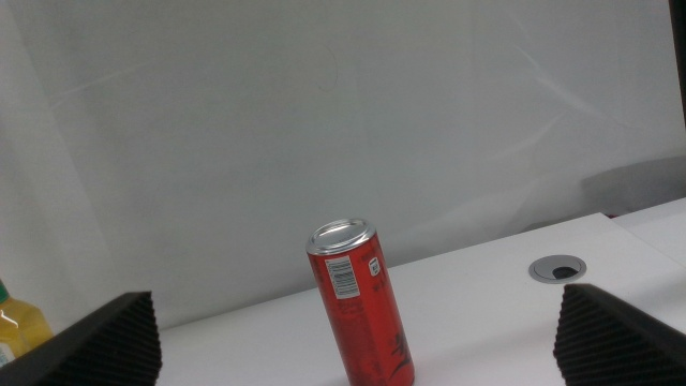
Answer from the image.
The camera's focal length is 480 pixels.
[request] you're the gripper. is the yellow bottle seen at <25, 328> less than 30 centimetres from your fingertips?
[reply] No.
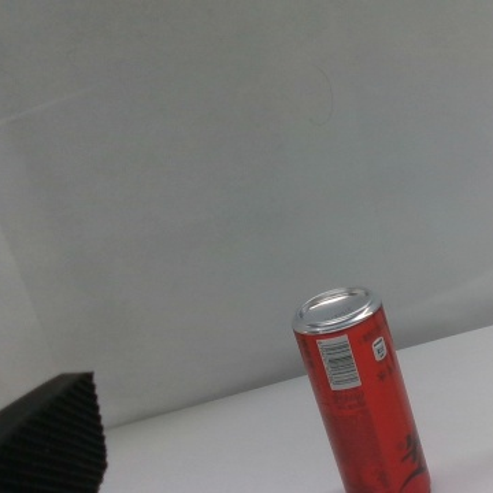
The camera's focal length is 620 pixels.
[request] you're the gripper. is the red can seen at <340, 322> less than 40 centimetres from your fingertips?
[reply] Yes.
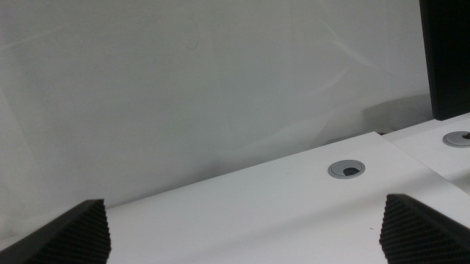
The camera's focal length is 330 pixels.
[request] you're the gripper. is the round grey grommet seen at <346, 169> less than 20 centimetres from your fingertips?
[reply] No.
